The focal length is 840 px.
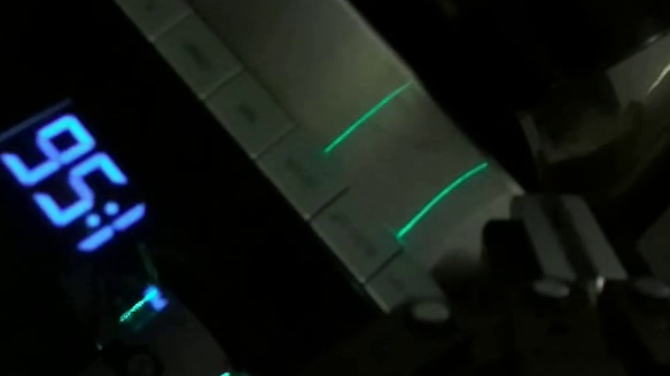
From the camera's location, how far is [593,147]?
0.259 m

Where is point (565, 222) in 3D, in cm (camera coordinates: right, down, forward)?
(4.3, 0.7, 15.5)

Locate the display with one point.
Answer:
[75,179]

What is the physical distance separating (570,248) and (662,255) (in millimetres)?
151

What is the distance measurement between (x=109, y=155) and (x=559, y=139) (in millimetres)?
138

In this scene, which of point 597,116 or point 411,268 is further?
point 597,116

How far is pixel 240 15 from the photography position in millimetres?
179

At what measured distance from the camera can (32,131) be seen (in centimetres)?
16.0

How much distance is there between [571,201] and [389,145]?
0.040m

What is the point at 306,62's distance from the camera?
0.179m

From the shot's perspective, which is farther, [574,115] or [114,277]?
[574,115]

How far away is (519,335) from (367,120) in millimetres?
73

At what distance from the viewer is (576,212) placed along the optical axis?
16.0cm

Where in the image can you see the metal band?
(304, 4)

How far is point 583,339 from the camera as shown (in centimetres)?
11.3

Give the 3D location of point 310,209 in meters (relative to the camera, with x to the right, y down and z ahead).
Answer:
(-0.005, 0.004, 0.165)

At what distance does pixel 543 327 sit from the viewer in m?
0.118

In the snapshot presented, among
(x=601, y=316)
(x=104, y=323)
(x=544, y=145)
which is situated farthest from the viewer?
(x=544, y=145)

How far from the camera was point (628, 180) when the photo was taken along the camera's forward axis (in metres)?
0.277
